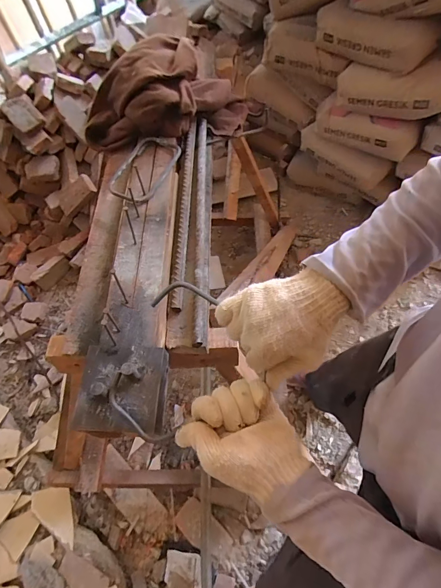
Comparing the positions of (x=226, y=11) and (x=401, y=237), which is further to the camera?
(x=226, y=11)

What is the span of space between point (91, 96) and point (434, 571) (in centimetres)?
173.0

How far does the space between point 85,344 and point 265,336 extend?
0.272 meters

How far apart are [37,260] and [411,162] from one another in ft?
5.122

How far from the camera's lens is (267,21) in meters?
1.850

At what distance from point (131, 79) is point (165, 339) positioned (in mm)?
472

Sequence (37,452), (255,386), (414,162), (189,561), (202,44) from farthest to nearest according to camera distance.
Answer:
(202,44)
(414,162)
(37,452)
(189,561)
(255,386)

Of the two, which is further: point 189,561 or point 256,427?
point 189,561

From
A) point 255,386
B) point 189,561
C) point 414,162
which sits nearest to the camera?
point 255,386

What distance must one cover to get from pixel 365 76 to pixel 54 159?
4.001 ft

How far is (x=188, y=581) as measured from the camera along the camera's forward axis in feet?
3.197

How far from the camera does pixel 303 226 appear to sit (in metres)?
1.598

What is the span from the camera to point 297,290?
1.134 feet

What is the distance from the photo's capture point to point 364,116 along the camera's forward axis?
1154 mm

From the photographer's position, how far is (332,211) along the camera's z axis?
1.627 m

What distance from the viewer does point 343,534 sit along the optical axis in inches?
11.53

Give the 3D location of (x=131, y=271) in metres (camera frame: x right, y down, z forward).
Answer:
(-0.129, -0.033, 0.492)

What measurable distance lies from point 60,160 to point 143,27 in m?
0.748

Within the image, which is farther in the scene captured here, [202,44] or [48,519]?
[202,44]

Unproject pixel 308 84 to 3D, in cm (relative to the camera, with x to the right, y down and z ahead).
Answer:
(34.6, -82.3, 132.2)

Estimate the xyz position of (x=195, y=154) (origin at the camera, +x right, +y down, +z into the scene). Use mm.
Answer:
(-46, -256, 620)

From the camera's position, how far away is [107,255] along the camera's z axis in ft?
1.776

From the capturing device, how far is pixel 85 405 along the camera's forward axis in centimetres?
39.4
